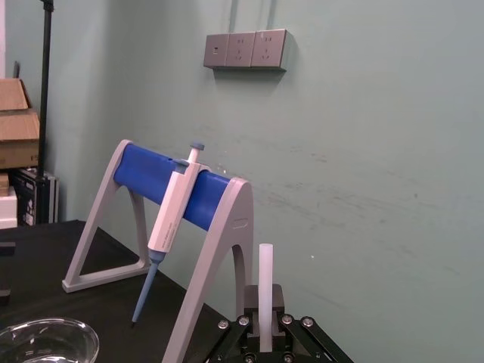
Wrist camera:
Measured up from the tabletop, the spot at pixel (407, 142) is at 370 mm.
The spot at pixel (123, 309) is 0 mm above the tabletop.
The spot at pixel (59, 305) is 0 mm above the tabletop.
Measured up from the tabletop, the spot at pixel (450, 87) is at 480 mm.
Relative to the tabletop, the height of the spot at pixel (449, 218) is 247 mm.
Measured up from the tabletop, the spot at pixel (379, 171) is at 303 mm.
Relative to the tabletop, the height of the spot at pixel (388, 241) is 167 mm.
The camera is 330 mm above the tabletop.
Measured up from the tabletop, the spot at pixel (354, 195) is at 239 mm.
